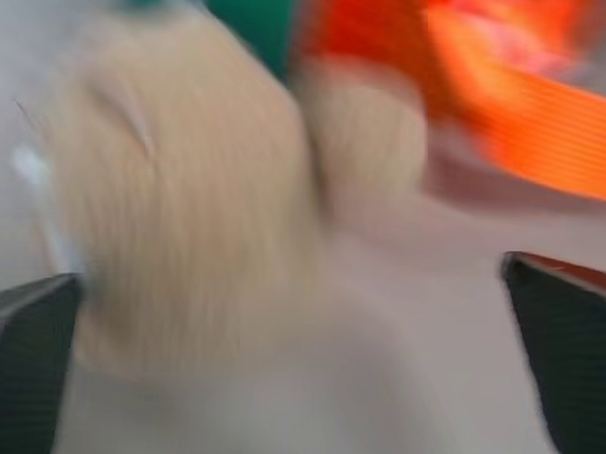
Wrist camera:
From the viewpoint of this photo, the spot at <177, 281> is 9.9 cm away.
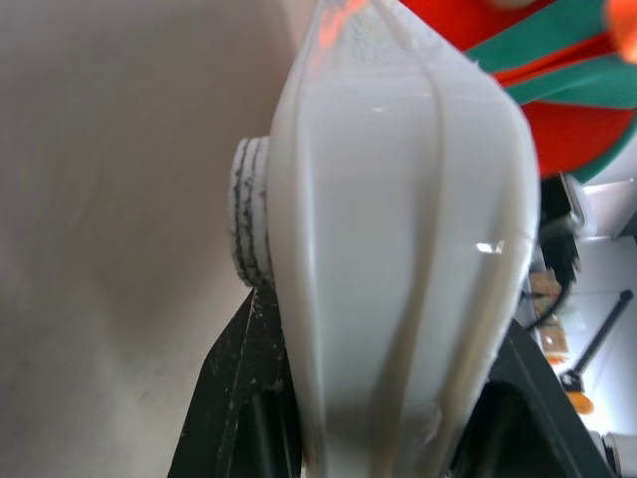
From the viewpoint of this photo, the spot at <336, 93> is 5.8 cm away.
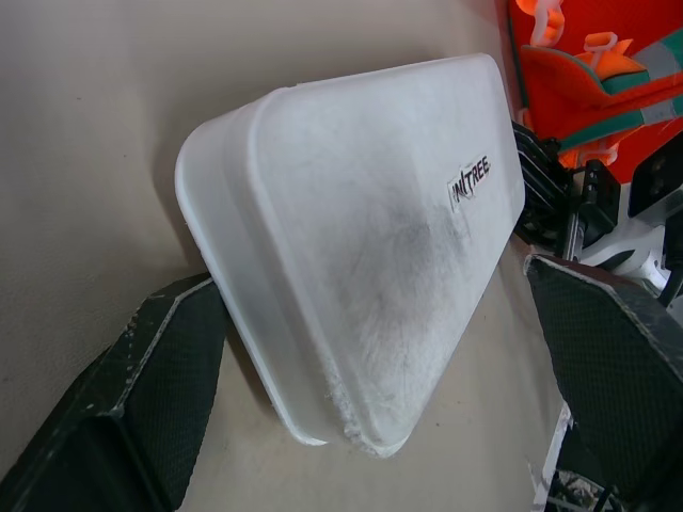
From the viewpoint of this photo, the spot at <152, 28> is 9.5 cm away.
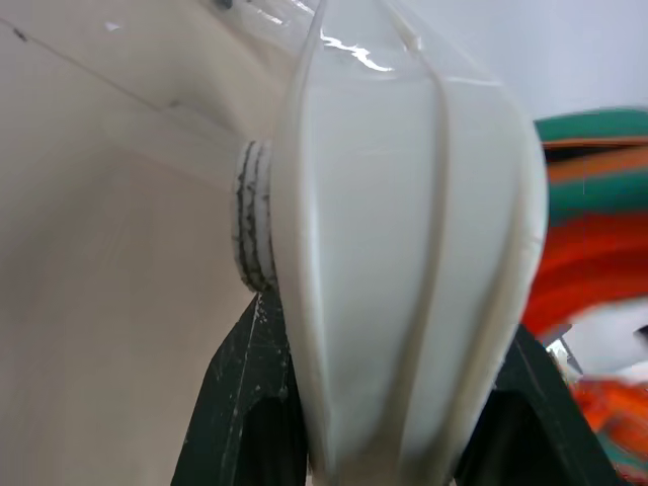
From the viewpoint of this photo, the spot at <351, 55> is 7.2 cm away.
